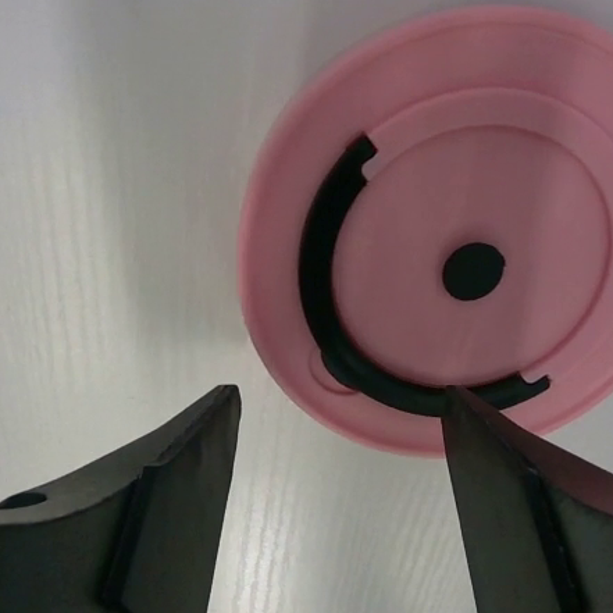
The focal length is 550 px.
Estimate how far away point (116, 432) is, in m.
0.178
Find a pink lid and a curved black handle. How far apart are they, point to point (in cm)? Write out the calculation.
Pink lid: pixel (516, 238), depth ≈ 13.9 cm
Curved black handle: pixel (344, 182), depth ≈ 12.9 cm
Difference in the image plane ≈ 4.6 cm
Depth difference = 13.9 - 12.9 = 1.0 cm
Distance = √(difference in the image plane² + depth difference²) = √(4.6² + 1.0²) = 4.7 cm
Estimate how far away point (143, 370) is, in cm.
16.8
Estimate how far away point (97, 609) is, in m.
0.065
